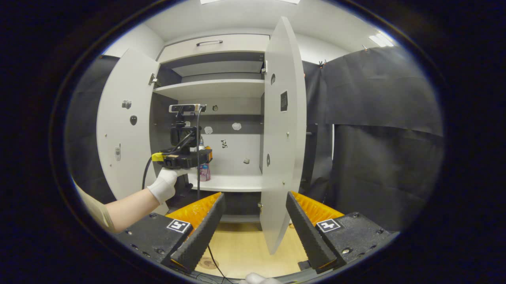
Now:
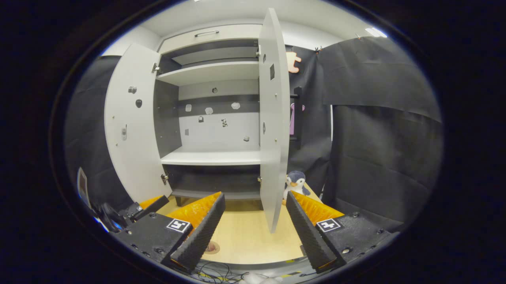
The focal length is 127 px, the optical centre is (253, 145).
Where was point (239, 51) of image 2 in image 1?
[243, 66]
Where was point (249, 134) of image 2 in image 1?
[249, 157]
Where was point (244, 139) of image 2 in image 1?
[245, 161]
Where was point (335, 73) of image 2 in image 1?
[338, 90]
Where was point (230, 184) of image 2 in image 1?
[228, 207]
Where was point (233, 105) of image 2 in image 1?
[234, 126]
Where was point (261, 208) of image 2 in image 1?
[260, 230]
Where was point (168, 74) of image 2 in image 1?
[167, 88]
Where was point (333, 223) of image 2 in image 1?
on the gripper
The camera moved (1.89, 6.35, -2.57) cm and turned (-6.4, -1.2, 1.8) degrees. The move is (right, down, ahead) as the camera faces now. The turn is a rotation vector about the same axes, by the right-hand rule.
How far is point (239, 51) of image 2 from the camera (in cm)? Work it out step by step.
Same point in image 1: (243, 66)
Lens distortion: too large to triangulate
Estimated depth: about 53.1 cm
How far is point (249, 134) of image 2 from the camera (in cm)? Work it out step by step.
Same point in image 1: (249, 157)
Lens distortion: small
Corrected for the turn = (249, 157) rotated by (6.4, 1.2, -1.8) degrees = (252, 143)
Disparity in y = 143 - 134 = 9 px, too small to triangulate
Estimated depth: about 71.7 cm
